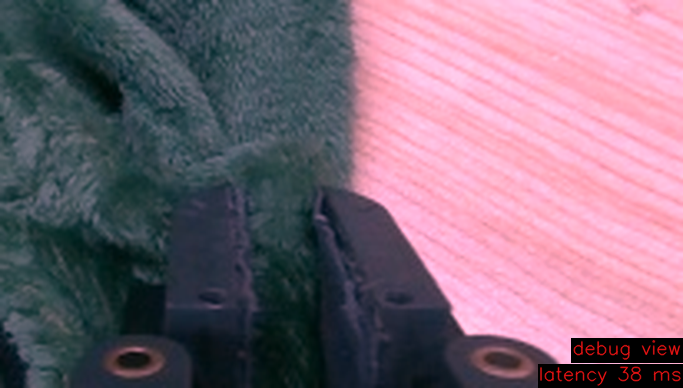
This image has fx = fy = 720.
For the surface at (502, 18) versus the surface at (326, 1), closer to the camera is the surface at (326, 1).
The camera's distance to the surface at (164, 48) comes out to 0.096 m.
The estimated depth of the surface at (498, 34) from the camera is 0.138 m.
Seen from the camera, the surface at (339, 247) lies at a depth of 0.086 m.
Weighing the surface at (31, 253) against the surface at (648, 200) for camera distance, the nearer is the surface at (31, 253).
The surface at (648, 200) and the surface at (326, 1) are 0.060 m apart.
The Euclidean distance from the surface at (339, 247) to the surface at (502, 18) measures 0.072 m.
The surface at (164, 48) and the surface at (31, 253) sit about 0.033 m from each other.
